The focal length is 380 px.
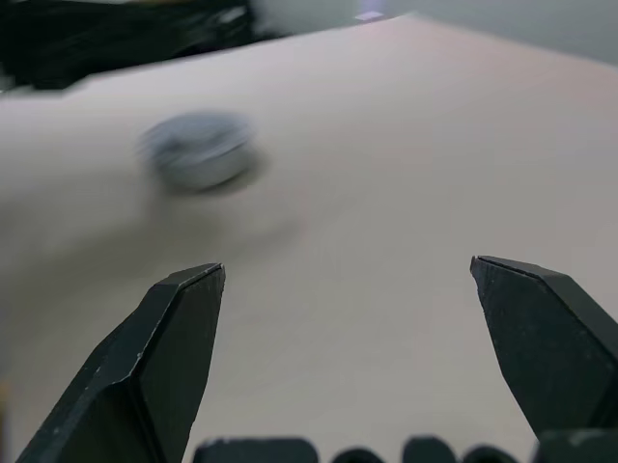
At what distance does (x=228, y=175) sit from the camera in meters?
0.316

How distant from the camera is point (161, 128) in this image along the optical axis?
34.1 cm

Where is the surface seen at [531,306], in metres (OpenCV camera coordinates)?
(0.047, 0.016, 0.078)

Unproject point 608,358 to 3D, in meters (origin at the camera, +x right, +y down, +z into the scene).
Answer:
(0.048, 0.020, 0.059)

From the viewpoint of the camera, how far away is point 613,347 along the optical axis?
2.36 inches

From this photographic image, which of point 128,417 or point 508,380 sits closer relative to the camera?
point 128,417

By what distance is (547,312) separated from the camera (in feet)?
0.239

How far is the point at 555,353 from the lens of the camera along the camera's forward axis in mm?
70

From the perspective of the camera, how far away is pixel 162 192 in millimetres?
310

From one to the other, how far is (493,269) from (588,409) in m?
0.036

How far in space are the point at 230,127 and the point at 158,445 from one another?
12.03 inches

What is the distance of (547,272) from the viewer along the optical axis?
0.079 meters

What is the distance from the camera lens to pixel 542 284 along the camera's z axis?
0.075m

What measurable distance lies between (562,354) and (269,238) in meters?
0.209

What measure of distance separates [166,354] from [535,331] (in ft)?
0.234

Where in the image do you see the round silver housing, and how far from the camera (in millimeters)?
(201,149), 312 millimeters

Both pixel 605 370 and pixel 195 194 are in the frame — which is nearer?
pixel 605 370

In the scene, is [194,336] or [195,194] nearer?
[194,336]
